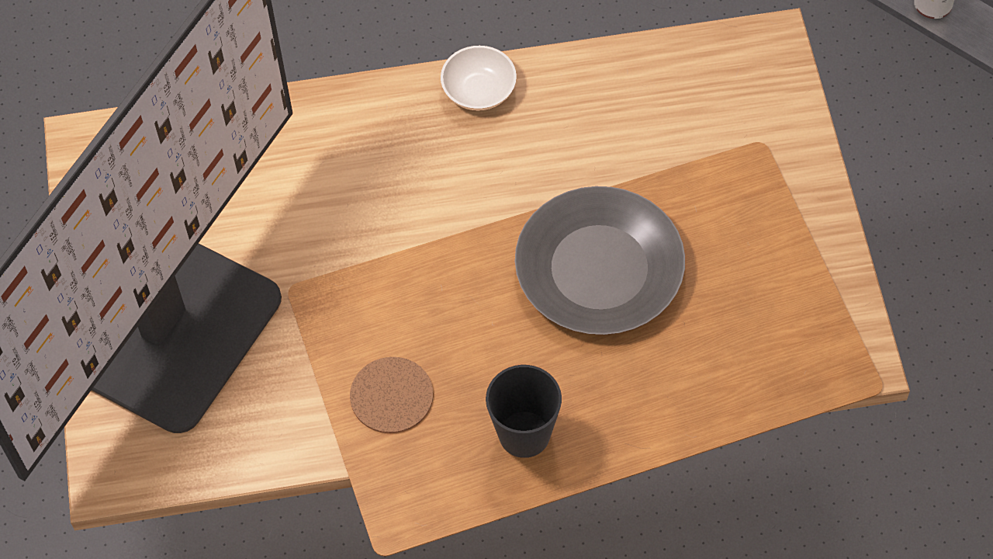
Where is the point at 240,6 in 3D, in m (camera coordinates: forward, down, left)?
(2.174, -0.285, 0.268)

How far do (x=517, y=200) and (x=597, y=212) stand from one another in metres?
0.100

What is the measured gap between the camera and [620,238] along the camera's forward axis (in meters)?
2.462

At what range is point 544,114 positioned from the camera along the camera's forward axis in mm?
2557

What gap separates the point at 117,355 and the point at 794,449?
120.0 centimetres

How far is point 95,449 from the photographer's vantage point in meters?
2.351

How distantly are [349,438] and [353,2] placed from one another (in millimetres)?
1424

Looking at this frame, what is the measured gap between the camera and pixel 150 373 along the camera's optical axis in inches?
93.92

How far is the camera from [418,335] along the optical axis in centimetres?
241.0

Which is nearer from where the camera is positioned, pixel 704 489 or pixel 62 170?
pixel 62 170

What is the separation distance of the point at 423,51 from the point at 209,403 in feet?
4.318

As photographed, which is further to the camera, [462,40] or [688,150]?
[462,40]

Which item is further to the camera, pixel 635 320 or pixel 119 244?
pixel 635 320

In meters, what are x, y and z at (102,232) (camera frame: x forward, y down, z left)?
(2.115, -0.048, 0.401)

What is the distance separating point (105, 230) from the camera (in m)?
2.120

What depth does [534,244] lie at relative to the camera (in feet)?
8.035

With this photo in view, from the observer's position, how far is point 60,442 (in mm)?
3213
